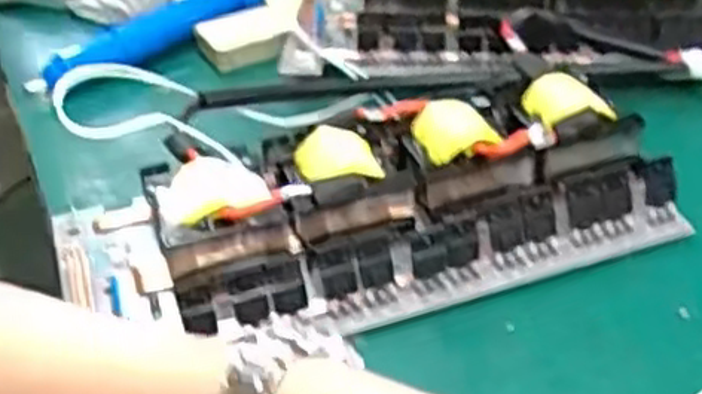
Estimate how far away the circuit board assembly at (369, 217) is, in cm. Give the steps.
Edge pixels: (54, 246), (675, 181)
Actual size ≈ 30.2 cm
Size in the image = √((675 − 54)² + (246 − 181)²) = 624 px
Focal length ≈ 980 px
Distance = focal length × actual size / size in the image = 980 × 30.2 / 624 = 47.4 cm
